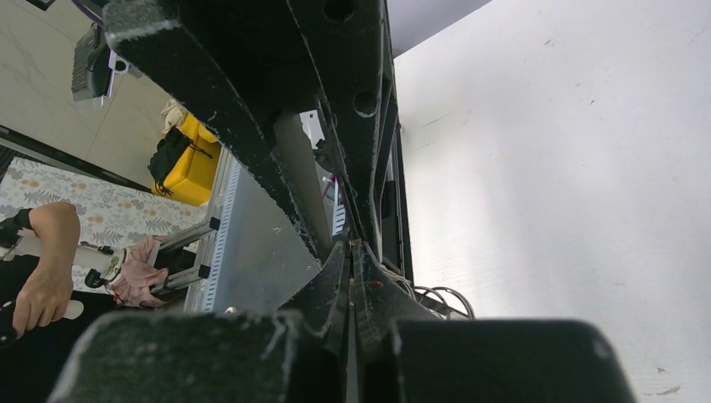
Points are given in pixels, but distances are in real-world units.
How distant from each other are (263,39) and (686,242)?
41.7cm

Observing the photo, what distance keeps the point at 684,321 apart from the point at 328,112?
0.382m

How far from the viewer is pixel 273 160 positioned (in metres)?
0.125

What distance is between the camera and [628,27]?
0.459 metres

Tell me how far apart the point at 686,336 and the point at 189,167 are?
96.81 inches

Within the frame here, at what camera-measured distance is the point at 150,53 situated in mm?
89

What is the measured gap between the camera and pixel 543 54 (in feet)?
1.708

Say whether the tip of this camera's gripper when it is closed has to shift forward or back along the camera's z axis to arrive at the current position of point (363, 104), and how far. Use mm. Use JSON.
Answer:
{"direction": "back", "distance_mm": 36}

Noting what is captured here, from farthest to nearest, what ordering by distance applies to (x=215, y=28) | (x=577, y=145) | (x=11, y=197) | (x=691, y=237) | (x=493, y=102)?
(x=11, y=197) → (x=493, y=102) → (x=577, y=145) → (x=691, y=237) → (x=215, y=28)

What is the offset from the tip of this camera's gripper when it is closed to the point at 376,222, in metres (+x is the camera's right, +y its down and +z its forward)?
(0.010, -0.010, 0.001)

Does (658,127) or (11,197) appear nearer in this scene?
(658,127)

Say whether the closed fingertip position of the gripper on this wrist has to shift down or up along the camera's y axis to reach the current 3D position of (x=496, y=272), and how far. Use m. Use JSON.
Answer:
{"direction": "down", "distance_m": 0.064}

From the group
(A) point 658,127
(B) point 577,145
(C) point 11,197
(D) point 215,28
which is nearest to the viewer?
(D) point 215,28

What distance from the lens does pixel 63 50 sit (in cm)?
228.8

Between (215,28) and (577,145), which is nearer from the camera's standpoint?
(215,28)

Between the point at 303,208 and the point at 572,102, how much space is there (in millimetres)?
462

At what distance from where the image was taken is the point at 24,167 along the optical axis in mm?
2066

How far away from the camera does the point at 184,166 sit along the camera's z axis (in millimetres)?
2321

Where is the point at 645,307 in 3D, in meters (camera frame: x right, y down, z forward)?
(0.271, 0.096, 0.335)

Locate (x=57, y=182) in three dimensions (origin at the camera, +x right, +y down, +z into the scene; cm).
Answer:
(-177.9, -13.1, 213.5)

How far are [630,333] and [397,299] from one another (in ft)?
1.189

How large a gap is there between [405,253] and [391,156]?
0.186 meters

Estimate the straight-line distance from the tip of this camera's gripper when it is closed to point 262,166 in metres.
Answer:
0.050

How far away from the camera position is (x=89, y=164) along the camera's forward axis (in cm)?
228.2

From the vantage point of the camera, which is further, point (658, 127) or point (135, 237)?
point (135, 237)

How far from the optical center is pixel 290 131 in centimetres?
14.0

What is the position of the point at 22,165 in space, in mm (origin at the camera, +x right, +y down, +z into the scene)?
(-1919, -223, 2061)
